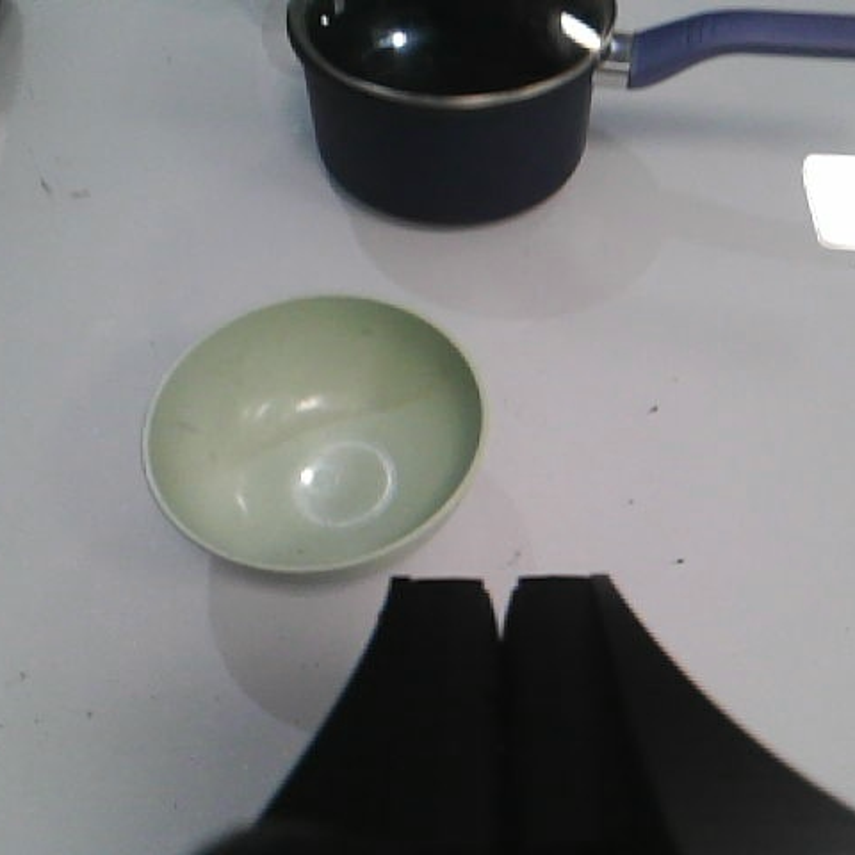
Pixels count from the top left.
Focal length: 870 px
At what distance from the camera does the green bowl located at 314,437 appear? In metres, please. Approximately 0.416 m
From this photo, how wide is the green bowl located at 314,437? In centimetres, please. Approximately 13.5 cm
